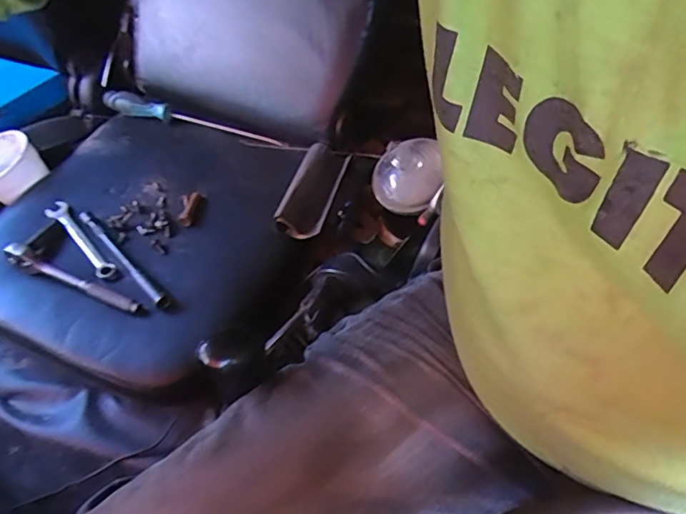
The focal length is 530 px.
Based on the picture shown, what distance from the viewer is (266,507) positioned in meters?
0.341

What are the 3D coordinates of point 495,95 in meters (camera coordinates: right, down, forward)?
(0.070, -0.074, 0.243)

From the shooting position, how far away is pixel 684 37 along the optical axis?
0.170 meters

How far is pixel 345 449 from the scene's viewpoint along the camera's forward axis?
0.364 meters

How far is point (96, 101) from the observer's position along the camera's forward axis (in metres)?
0.884

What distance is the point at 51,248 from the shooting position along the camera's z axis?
0.680 meters

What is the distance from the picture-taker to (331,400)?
1.246ft

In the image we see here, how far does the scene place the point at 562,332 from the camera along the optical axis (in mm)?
265

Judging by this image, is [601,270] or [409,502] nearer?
[601,270]

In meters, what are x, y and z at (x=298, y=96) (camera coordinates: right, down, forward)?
(-0.063, -0.226, 0.747)

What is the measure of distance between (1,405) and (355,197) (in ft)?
1.686

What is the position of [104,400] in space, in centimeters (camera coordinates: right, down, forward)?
(-29.4, 17.8, 65.6)

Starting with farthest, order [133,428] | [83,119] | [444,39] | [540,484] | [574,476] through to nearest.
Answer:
[83,119]
[133,428]
[540,484]
[574,476]
[444,39]

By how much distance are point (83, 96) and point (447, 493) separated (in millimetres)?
834

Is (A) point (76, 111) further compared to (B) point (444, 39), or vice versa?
(A) point (76, 111)

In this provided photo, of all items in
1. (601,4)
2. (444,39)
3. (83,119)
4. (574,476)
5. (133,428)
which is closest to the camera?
(601,4)

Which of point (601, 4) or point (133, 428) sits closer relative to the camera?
point (601, 4)

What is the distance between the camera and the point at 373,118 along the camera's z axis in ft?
2.577

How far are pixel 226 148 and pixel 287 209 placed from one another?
0.172 m

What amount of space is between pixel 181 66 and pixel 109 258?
0.323 m

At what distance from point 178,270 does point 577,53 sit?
55.4 cm

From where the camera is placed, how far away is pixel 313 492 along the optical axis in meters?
0.351

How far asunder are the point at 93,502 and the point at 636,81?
1.333 ft
